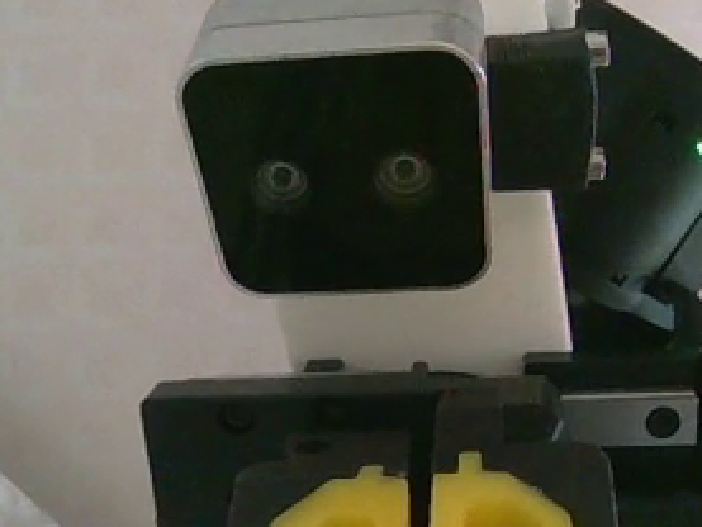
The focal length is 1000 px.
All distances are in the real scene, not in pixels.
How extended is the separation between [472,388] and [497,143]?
4.0cm

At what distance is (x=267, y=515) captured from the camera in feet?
0.46

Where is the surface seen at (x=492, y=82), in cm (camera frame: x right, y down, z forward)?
(2.0, -2.5, 14.2)

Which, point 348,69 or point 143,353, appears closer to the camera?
point 348,69

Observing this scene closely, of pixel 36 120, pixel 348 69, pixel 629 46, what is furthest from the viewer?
pixel 36 120

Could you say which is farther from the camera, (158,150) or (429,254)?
(158,150)

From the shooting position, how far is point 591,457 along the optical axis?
0.14 metres

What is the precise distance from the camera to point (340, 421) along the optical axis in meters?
0.16

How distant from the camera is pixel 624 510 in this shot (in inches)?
6.63

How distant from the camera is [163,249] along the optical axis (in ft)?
2.25

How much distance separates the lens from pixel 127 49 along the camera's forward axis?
667 mm

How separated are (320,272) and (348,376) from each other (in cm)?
2.5

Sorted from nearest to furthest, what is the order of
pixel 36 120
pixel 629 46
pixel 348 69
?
1. pixel 348 69
2. pixel 629 46
3. pixel 36 120

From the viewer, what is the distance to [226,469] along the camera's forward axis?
0.17 metres

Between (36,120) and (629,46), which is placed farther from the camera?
(36,120)

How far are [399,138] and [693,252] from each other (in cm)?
14.0

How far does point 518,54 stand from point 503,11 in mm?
17

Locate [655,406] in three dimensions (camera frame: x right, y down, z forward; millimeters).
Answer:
(53, 25, 168)

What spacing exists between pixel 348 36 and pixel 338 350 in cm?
6.6

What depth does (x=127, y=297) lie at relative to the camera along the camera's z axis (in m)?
0.69

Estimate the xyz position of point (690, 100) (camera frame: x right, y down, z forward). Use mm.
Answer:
(75, -36, 218)

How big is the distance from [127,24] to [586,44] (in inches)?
22.29

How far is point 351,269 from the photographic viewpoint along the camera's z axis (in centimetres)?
15.2
